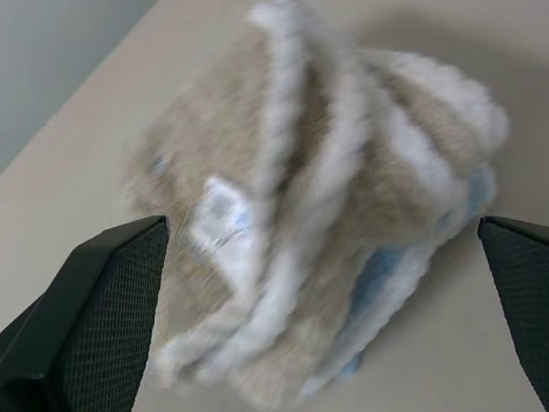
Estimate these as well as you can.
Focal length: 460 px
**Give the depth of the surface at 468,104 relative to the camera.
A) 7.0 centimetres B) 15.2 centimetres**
B

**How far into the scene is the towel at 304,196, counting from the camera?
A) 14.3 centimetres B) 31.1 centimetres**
A

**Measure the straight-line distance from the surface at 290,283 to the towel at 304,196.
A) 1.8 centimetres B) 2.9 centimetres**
B

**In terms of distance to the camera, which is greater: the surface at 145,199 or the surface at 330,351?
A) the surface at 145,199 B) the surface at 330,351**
A

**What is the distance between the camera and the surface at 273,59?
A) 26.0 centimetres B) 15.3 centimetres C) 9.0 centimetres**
B

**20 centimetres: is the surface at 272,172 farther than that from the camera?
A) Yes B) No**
B

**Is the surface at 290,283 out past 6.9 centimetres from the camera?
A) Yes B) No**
A

